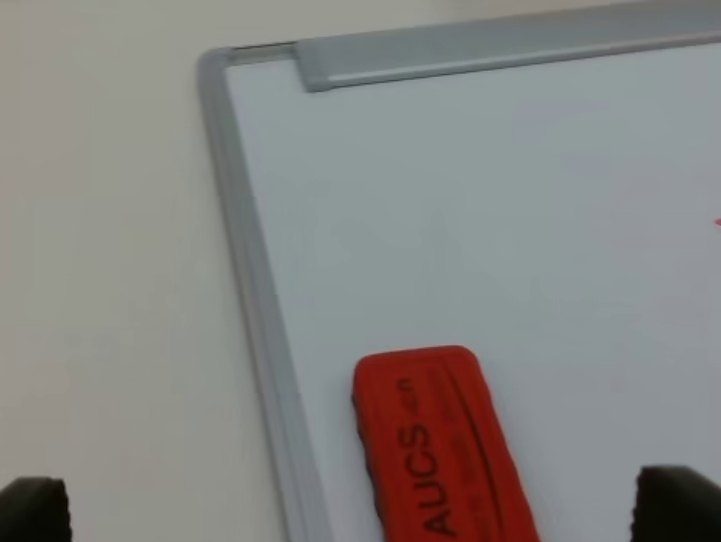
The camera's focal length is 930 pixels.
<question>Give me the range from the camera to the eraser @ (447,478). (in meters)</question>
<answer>0.381 m.</answer>
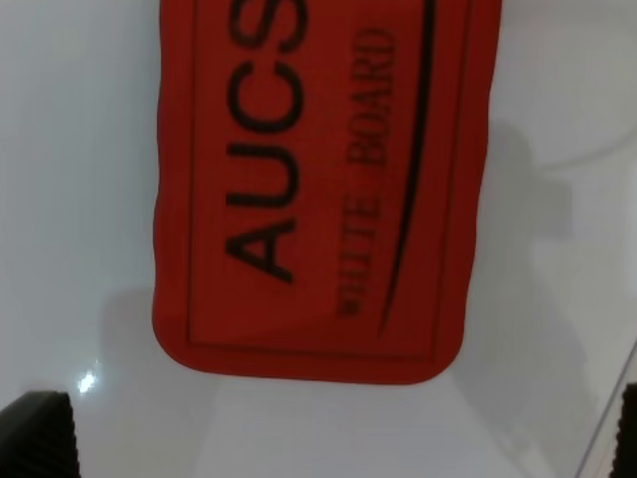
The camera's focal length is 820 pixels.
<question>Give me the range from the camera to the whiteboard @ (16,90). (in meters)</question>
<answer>0.159 m.</answer>
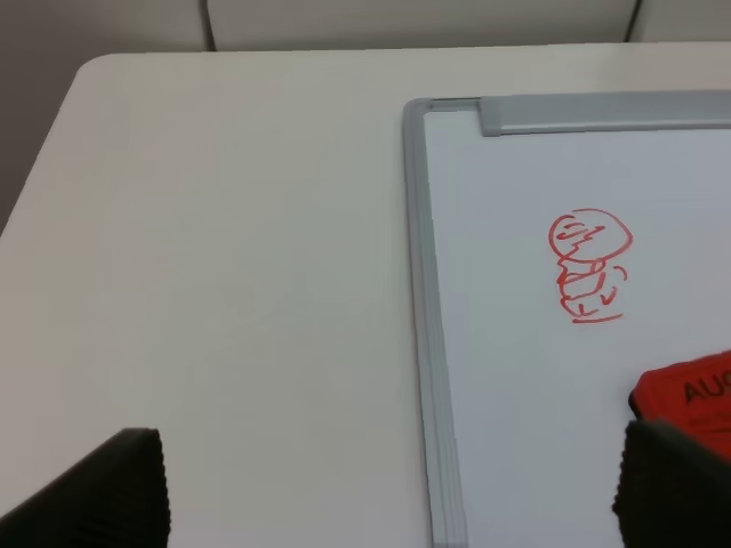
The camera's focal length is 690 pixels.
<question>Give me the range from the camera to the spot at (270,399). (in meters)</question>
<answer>0.416 m.</answer>
